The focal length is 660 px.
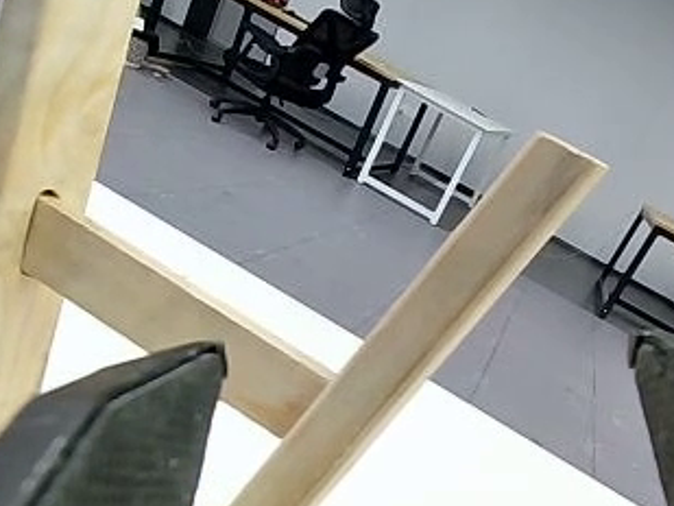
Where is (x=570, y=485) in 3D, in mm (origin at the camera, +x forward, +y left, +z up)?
(453, -169, -169)

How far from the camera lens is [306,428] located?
186mm

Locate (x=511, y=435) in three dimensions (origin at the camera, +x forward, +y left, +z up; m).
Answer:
(0.484, -0.132, -0.140)

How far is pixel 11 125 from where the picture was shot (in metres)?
0.210

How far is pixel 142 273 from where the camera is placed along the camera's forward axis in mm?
212

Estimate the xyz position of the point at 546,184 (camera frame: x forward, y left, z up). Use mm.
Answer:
(154, -50, 17)

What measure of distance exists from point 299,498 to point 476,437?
0.305m

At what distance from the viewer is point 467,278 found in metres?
0.163

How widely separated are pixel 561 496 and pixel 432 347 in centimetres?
33.3

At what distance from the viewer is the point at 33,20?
203 millimetres

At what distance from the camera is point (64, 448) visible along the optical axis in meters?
0.069

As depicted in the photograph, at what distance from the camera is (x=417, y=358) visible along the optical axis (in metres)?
0.171

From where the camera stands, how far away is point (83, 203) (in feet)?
0.781

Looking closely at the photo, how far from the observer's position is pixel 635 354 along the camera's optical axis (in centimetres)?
9.3
